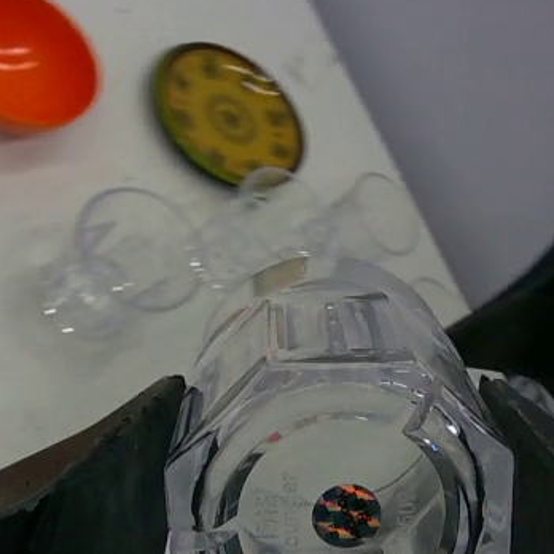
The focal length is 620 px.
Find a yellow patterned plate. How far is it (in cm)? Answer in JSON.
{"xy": [225, 113], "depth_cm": 57.5}
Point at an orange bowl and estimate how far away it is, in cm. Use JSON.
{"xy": [2, 50], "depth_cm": 43.0}
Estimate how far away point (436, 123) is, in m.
0.779
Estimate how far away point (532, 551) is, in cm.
10.3
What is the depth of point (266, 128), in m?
0.602
